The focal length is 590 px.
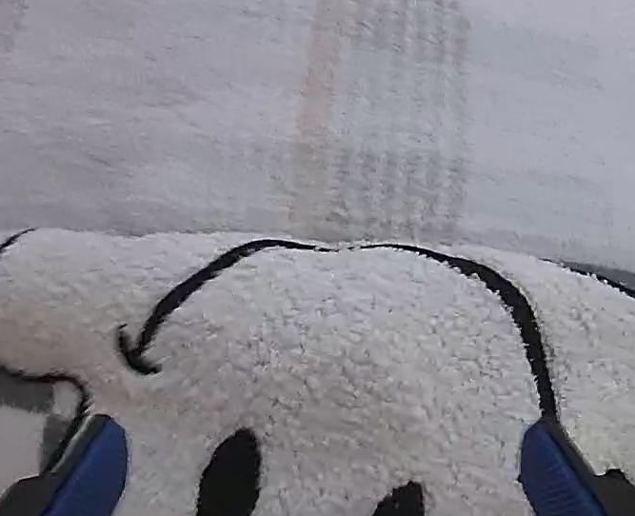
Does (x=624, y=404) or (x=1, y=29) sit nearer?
(x=624, y=404)

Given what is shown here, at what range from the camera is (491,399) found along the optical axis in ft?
0.59

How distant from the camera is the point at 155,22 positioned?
9.76 inches

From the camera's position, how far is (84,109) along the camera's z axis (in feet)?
0.79

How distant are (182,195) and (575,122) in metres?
0.18

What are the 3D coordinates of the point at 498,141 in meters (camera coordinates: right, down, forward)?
(0.079, -0.051, 0.245)

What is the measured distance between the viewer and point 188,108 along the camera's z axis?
24.1cm

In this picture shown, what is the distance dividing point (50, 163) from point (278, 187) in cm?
10.1

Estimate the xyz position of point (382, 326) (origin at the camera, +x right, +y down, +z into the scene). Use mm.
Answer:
(21, 22, 185)

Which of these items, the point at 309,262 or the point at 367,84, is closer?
the point at 309,262

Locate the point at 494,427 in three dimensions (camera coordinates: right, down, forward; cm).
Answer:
(5.8, 5.5, 17.9)

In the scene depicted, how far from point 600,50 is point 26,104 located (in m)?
0.28

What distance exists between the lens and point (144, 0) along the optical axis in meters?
0.25

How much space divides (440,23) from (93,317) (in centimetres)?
19.9

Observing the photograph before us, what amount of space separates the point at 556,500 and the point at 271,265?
0.395ft

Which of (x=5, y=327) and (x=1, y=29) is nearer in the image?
(x=5, y=327)

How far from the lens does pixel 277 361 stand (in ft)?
0.60

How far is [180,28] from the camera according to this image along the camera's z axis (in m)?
0.25

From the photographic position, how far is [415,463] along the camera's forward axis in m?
0.18

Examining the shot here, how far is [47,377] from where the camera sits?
0.19 metres

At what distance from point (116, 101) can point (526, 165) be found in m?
0.18
